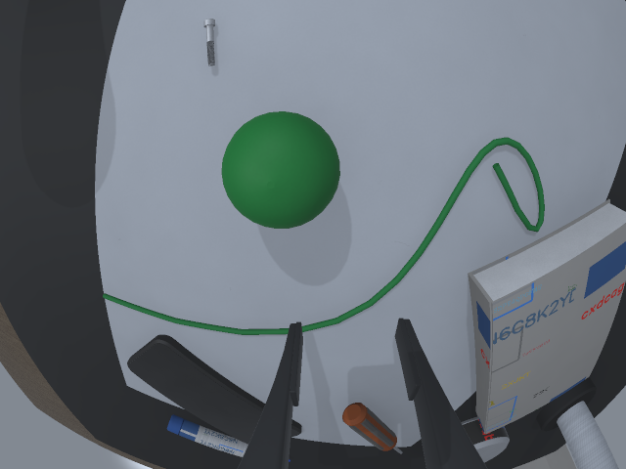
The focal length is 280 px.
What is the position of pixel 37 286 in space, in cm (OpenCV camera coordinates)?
(-23.2, 4.4, 15.4)

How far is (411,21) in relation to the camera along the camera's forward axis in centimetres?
8.4

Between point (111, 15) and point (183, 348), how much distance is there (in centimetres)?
19.6

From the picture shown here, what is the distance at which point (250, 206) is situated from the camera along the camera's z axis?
80mm

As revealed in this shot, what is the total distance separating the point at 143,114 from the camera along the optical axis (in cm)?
10.3

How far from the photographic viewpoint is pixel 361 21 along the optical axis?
8.6 centimetres

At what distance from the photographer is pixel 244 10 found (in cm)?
8.5

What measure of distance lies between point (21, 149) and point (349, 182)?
0.208 meters

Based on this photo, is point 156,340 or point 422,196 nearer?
point 422,196

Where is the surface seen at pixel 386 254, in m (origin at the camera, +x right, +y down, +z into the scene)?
(0.034, 0.009, 0.128)

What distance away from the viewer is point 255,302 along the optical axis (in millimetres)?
142

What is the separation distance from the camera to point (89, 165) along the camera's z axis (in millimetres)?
113

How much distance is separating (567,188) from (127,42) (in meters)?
0.233

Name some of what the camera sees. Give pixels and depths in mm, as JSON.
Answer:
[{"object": "book", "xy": [546, 315], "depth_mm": 111}, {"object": "phone", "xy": [199, 388], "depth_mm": 169}, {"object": "screwdriver", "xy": [370, 427], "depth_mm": 167}, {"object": "bolt", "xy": [210, 40], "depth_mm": 87}, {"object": "ball", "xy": [281, 170], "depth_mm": 74}, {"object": "marker", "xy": [206, 436], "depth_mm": 203}]

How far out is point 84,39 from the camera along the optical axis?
8.4 cm

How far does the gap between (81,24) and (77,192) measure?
3.69 inches

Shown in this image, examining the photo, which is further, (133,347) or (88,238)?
(133,347)

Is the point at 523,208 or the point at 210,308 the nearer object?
the point at 523,208
